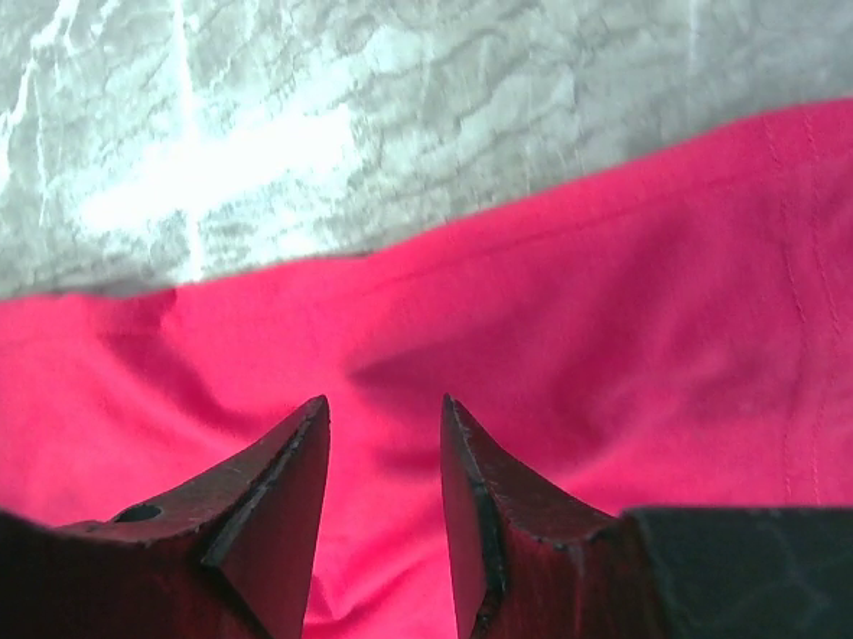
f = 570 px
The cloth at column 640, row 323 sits 147mm from the camera.
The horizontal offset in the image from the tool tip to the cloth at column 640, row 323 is 67mm to the right.
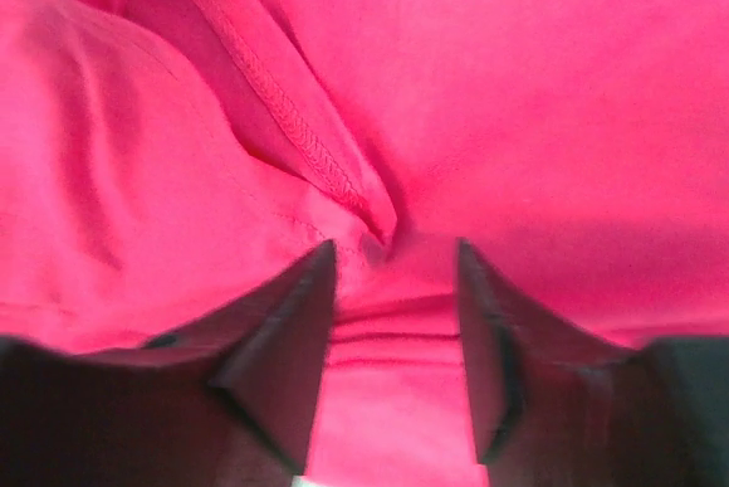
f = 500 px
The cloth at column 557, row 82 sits 155mm from the camera.
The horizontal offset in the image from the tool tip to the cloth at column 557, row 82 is 51mm to the right.
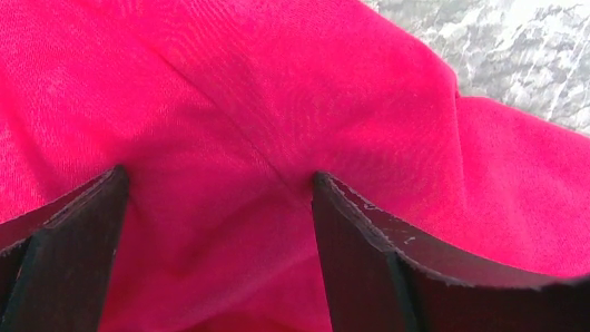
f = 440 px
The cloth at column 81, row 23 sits 140mm from the camera.
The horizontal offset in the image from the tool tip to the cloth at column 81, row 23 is 44mm to the left.
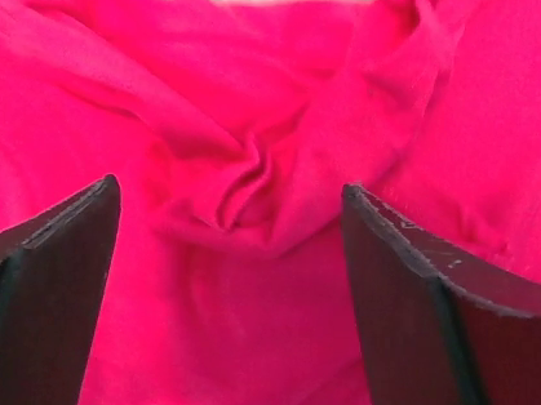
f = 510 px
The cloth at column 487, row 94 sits 232mm from the camera.
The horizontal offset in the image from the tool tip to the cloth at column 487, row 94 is 115mm to the right.
